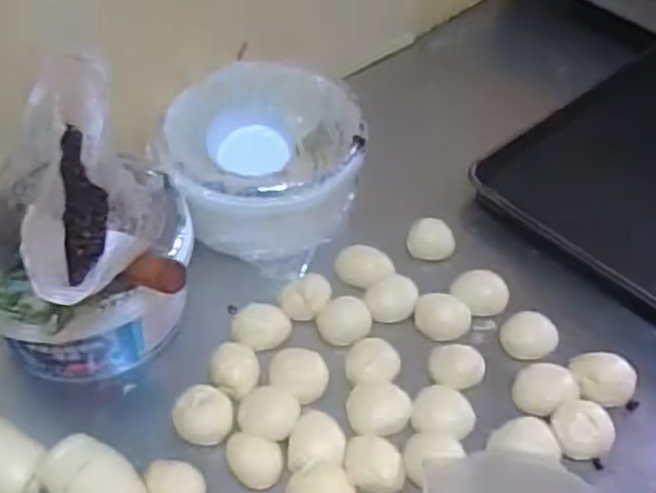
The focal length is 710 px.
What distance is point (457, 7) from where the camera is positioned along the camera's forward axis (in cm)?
104.8

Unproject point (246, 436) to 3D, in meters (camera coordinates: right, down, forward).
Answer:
(-0.067, 0.156, 0.567)

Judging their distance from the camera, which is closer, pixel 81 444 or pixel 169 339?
pixel 81 444

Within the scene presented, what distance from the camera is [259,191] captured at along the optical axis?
25.62 inches

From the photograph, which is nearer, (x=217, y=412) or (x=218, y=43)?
(x=217, y=412)

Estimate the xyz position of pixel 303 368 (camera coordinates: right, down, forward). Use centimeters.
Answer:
(-2.2, 10.8, 62.2)

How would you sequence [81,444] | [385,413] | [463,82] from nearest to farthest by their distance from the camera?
1. [81,444]
2. [385,413]
3. [463,82]

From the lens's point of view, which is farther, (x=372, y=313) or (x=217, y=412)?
(x=372, y=313)

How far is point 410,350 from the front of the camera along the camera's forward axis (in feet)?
2.181

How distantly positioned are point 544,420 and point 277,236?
292 mm

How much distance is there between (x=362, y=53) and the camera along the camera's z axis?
0.934 m

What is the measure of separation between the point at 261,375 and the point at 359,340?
9.7 cm

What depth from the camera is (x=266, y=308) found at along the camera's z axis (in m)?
0.654

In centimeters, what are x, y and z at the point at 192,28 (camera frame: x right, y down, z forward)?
(-13.8, -22.1, 71.7)

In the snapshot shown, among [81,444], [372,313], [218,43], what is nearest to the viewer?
[81,444]

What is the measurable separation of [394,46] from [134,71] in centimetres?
40.4

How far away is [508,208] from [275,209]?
0.254 metres

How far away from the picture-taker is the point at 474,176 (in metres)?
0.779

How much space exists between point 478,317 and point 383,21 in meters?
0.449

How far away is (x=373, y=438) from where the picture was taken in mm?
582

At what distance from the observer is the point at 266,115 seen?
2.640 ft

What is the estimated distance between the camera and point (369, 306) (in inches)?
26.56

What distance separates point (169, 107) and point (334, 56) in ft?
0.847
